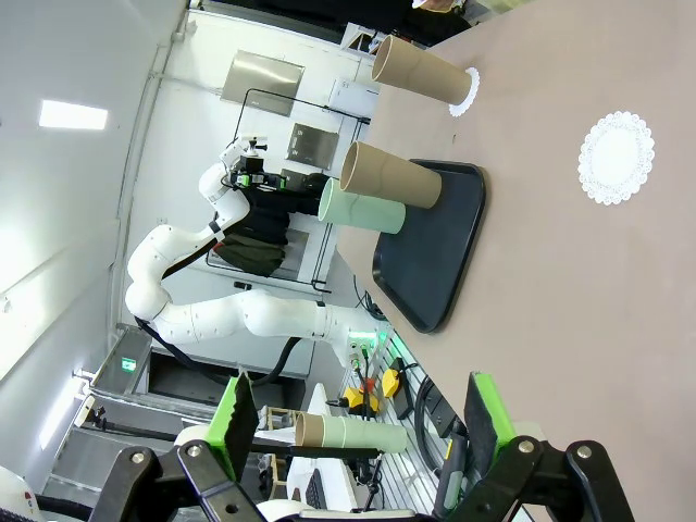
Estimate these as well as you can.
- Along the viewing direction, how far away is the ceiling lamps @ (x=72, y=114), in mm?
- 2386 millimetres
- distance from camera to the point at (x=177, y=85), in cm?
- 377.1 centimetres
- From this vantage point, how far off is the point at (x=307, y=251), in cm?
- 456.2 centimetres
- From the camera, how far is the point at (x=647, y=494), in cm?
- 20.4 centimetres
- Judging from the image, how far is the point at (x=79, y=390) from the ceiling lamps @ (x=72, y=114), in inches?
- 104.9 inches
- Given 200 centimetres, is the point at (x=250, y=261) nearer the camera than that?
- no
